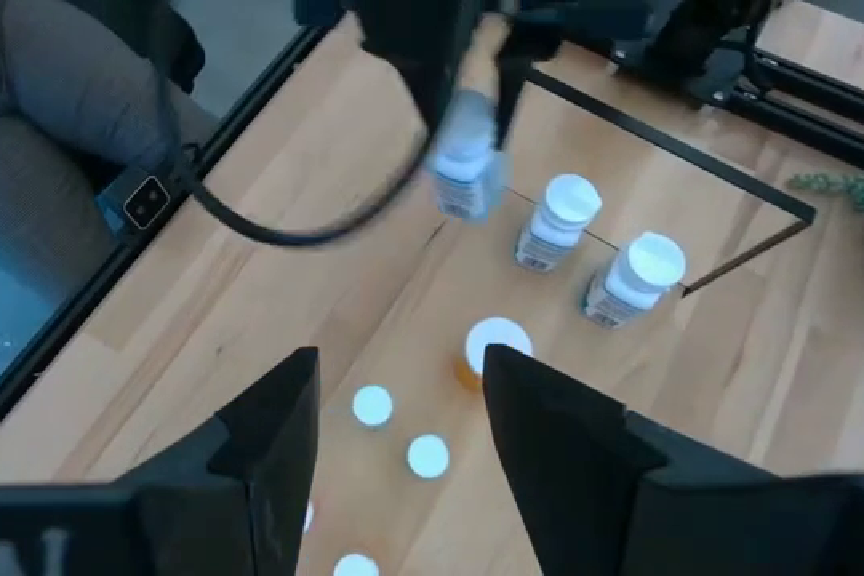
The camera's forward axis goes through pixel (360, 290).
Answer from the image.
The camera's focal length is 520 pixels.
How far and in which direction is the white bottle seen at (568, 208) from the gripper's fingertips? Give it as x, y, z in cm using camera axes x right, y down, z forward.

[13.9, -7.4, 25.6]

